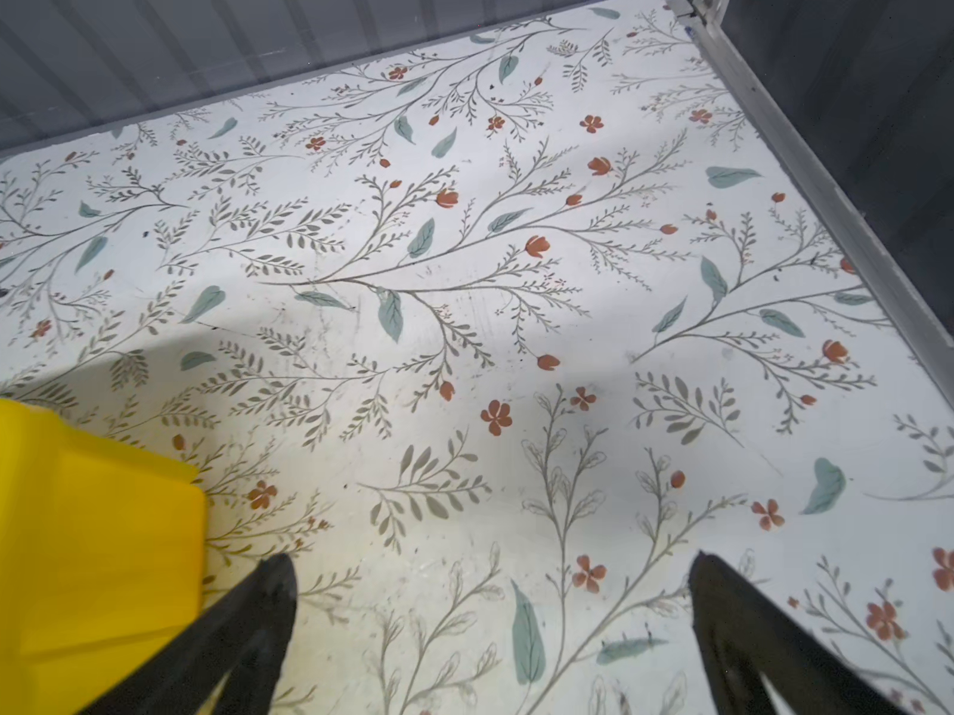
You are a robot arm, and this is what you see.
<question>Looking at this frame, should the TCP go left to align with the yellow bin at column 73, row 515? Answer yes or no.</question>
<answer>Yes.</answer>
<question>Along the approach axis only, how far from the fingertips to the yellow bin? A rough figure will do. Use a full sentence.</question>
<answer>Ignoring sideways offset, the yellow bin is ahead of the fingertips along the tool axis by 0.04 meters.</answer>
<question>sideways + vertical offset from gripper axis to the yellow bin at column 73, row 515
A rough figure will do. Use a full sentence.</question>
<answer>The alignment correction needed for the yellow bin at column 73, row 515 in the gripper's own frame is 0.14 meters to the left and 0.02 meters down.</answer>
